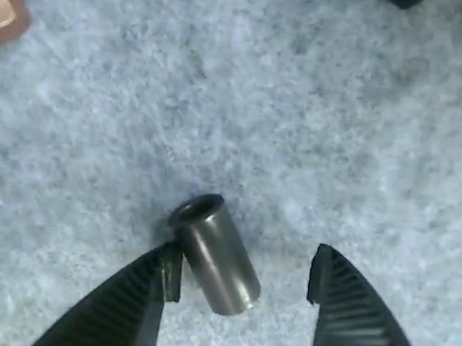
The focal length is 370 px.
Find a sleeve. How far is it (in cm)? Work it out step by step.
Location: (210, 242)
Edges: (191, 200), (241, 312)
Size in the image = sqrt((241 - 191)^2 + (312 - 200)^2) = 123 px
Physical size: about 4.0 cm
Distance = focal length * physical size / size in the image = 370 * 4.0 / 123 = 12.0 cm
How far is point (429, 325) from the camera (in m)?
0.157
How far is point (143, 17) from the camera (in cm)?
9.8
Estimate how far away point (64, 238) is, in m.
0.123
